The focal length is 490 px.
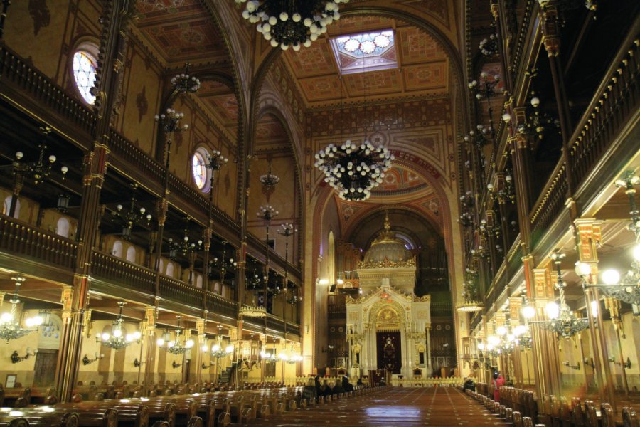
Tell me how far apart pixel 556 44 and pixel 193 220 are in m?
13.7

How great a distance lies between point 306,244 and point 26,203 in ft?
55.3

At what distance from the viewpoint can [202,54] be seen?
22.0 meters

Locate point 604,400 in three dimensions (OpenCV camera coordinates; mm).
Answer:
(3899, 2562, 6785)

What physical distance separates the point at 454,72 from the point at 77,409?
60.9 feet

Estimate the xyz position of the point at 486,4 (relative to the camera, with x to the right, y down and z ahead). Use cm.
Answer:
(615, -770, 1823)

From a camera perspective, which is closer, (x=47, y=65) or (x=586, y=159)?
(x=586, y=159)

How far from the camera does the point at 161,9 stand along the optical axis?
1945cm

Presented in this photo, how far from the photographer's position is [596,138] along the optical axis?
20.8ft

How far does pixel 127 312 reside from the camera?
1720 centimetres

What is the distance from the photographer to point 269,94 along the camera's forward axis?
2489cm

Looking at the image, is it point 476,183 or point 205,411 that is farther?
point 476,183

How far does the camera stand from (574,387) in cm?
1859

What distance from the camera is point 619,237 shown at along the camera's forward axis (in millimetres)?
10641

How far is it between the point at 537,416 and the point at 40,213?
1532 cm

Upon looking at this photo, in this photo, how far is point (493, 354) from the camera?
17375 millimetres

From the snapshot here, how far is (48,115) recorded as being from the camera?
1088cm

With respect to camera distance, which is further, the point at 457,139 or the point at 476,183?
the point at 457,139

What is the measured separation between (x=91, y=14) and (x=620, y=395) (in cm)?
2031

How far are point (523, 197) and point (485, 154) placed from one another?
36.6ft

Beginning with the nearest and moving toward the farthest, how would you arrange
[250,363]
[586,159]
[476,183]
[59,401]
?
[586,159]
[59,401]
[476,183]
[250,363]

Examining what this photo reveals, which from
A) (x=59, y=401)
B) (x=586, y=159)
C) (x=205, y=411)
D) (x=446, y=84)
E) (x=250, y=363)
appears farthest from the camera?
(x=446, y=84)

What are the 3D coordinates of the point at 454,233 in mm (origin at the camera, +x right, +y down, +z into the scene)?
(7531, 1093, 27625)
